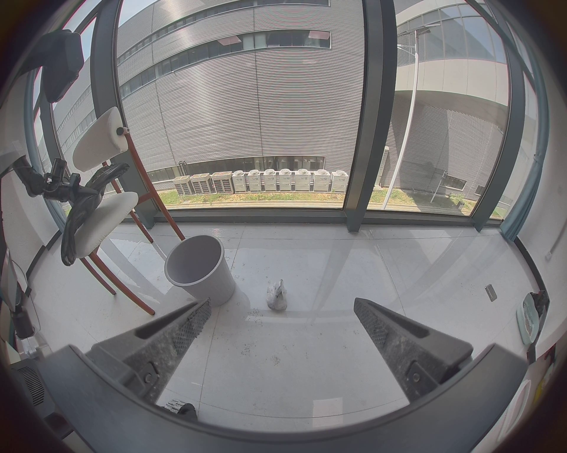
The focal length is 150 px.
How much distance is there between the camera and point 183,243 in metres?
0.541

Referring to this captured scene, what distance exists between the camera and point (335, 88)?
1.789 ft

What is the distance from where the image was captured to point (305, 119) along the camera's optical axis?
25.78 inches

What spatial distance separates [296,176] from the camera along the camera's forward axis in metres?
0.857

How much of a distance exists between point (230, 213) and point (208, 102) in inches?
26.36

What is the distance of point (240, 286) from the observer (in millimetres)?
646

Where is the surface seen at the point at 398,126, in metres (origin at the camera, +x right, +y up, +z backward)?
(0.612, 0.535, -0.603)

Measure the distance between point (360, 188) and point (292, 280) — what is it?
57.0 cm

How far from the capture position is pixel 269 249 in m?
0.810

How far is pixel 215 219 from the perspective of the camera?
0.981 m

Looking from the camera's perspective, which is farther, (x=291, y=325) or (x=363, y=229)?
(x=363, y=229)

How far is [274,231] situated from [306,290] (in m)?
0.408

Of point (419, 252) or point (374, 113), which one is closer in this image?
point (374, 113)

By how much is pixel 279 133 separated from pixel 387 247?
86.3 cm

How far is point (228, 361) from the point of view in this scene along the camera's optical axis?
412 millimetres

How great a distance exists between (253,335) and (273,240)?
49.1 cm

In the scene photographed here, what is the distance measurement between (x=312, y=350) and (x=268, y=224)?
0.717m

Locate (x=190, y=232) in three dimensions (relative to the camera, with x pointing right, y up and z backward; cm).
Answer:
(-61.1, -4.0, -92.2)

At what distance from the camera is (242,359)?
419mm

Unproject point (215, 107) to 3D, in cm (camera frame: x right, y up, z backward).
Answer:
(-34.6, 60.4, -61.7)

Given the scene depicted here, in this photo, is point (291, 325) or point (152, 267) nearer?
point (291, 325)
